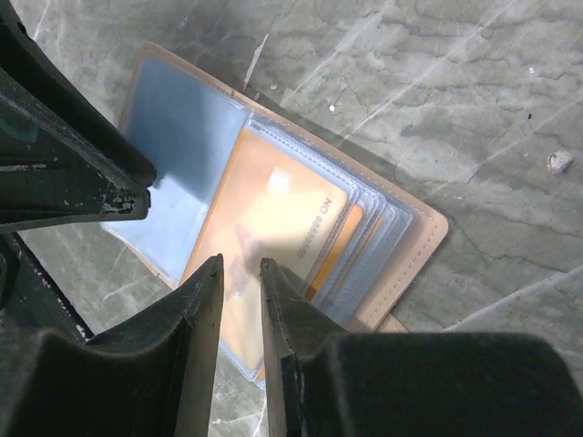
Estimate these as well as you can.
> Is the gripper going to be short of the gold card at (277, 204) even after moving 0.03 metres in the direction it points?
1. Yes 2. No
2. No
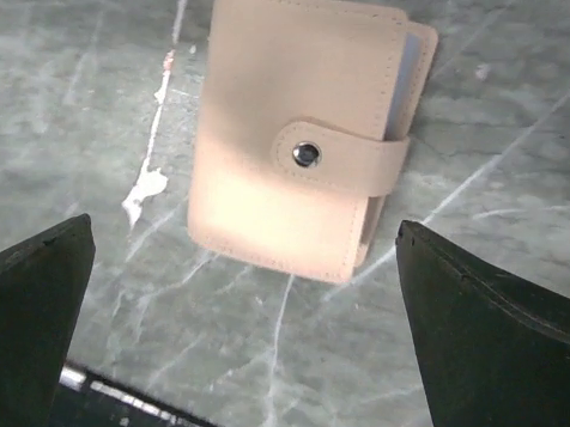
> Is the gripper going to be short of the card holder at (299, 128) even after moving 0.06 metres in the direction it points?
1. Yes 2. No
2. No
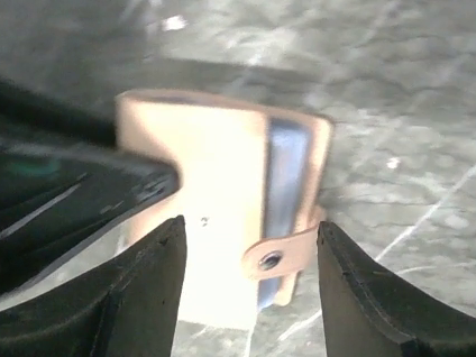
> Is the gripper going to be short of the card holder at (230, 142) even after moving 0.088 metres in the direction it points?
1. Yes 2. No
2. No
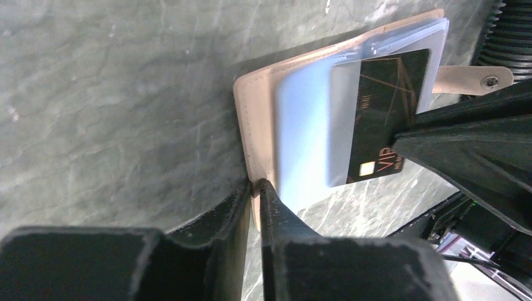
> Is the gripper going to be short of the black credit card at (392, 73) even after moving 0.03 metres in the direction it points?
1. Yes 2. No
1. Yes
